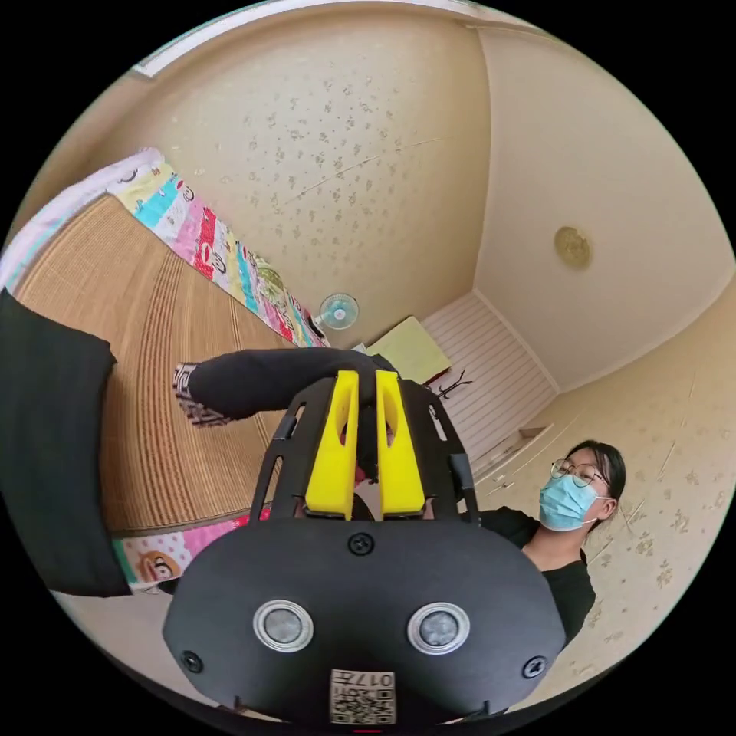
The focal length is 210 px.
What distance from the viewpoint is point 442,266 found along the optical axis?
2.449 m

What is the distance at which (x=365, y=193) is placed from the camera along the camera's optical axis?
52.83 inches

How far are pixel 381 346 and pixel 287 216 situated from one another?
2.173 metres

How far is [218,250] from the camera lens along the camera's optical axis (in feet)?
2.857

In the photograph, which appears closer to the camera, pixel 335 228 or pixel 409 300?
pixel 335 228

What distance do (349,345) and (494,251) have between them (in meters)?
2.330

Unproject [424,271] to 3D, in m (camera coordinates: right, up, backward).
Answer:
(0.624, 1.248, -2.397)

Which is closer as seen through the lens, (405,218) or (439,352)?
(405,218)

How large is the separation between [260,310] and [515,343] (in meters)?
3.461

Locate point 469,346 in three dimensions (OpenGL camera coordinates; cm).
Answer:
(149.4, 43.2, -311.9)

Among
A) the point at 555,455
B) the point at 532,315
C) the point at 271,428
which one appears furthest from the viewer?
the point at 532,315

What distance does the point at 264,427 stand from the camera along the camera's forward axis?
0.611 metres

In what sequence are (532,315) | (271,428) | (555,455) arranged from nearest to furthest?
(271,428) < (555,455) < (532,315)

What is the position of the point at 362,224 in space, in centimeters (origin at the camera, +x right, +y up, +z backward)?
(-9.1, 128.3, -157.5)

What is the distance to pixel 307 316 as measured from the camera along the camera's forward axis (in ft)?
6.667

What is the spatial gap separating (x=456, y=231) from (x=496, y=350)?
1869 millimetres

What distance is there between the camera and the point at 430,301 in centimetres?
296.5

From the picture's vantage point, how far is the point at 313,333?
74.94 inches

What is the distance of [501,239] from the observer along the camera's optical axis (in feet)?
6.637

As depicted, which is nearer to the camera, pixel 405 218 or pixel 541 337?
pixel 405 218

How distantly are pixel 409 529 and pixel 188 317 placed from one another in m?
0.764

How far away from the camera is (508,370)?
2892mm

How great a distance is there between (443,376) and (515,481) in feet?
5.965
